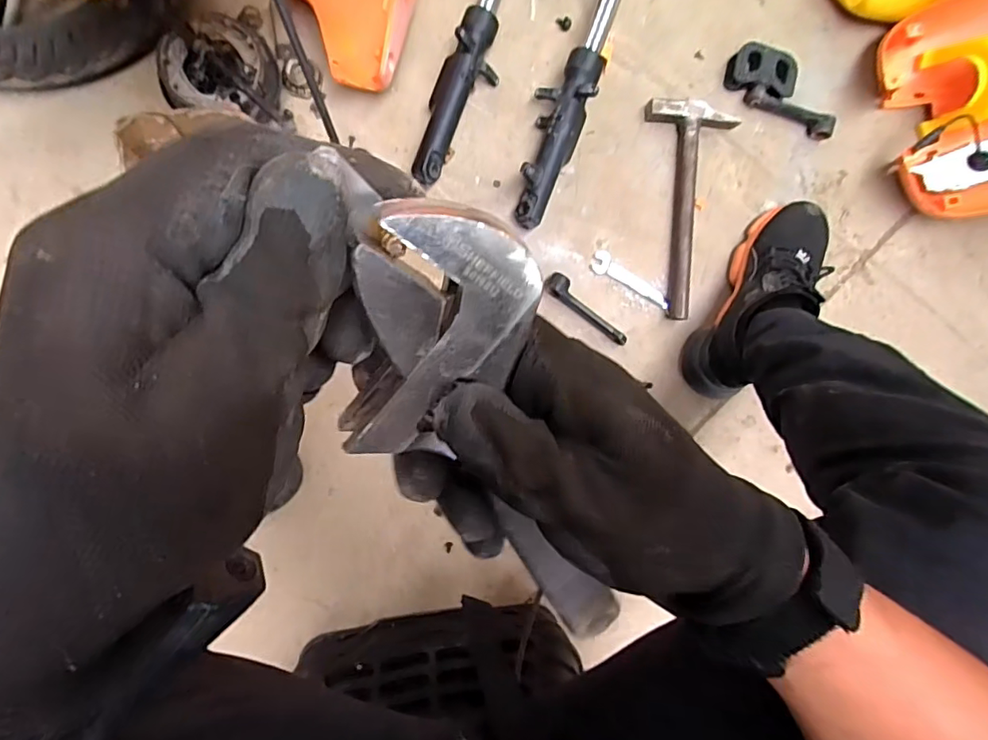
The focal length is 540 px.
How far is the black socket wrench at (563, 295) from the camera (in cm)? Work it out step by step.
Opposite edges: (548, 275), (619, 345)
Physical size across the line of sight ≈ 12.5 cm
Size in pixels = √((619 − 548)² + (345 − 275)²) = 100 px
Distance = focal length × physical size / size in pixels = 540 × 12.5 / 100 = 67.5 cm
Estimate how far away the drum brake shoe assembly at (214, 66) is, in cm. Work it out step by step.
Opposite edges: (170, 8), (278, 124)
Physical size across the line of sight ≈ 17.7 cm
Size in pixels = √((278 − 170)² + (124 − 8)²) = 158 px
Distance = focal length × physical size / size in pixels = 540 × 17.7 / 158 = 60.5 cm
